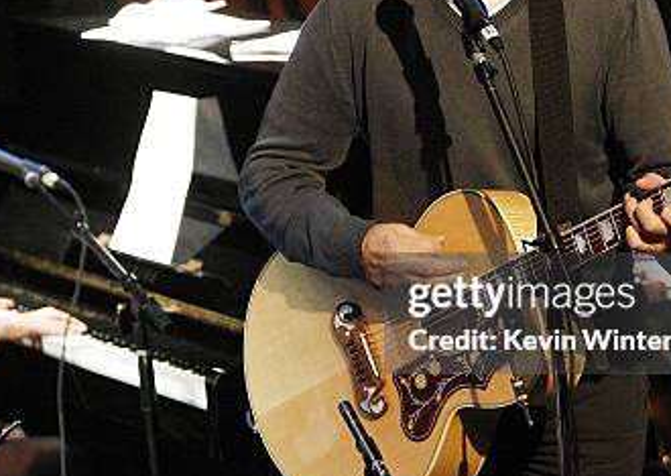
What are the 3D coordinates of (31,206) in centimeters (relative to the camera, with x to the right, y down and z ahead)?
(-93, -10, 1138)

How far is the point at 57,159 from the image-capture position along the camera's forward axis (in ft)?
36.7

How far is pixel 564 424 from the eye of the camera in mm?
6660

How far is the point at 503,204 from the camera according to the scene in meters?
6.93

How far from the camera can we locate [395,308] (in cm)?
756

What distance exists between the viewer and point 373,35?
7359 millimetres

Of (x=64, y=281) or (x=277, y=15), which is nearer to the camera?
(x=64, y=281)

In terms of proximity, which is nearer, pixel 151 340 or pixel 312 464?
pixel 312 464

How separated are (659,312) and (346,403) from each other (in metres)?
0.92

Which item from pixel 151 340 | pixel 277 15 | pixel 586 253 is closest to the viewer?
pixel 586 253

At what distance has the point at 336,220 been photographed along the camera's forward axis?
7.40m

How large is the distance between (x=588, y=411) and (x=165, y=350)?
8.48 ft

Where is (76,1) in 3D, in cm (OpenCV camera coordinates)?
(-103, -94, 1471)

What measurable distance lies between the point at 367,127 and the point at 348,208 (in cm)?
82

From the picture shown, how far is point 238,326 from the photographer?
9.39 m

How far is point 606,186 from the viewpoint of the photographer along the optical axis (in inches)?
281

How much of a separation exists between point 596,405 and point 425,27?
80 cm

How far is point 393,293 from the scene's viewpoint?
7.57 m

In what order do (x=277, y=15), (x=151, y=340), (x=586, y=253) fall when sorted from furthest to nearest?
(x=277, y=15), (x=151, y=340), (x=586, y=253)

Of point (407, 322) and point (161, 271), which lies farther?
point (161, 271)

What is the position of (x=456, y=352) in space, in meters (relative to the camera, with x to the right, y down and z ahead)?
(0.24, 0.22, 7.26)

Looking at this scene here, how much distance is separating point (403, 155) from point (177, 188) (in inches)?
94.7

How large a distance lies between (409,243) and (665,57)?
1.97 ft
